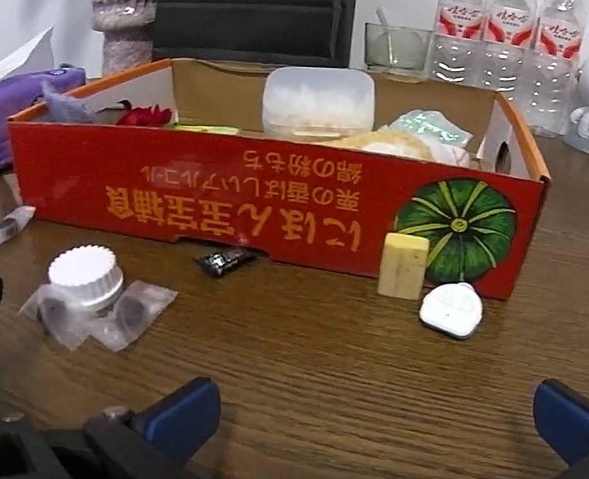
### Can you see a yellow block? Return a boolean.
True

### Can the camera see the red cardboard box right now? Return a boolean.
True

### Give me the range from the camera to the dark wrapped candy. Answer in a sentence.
That's 25.4 cm.

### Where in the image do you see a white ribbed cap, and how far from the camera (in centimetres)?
(83, 281), 22.1 cm

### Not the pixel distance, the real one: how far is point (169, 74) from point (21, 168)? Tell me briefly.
Estimated: 22.0 cm.

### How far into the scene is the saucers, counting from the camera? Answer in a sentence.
The camera can't see the saucers from here.

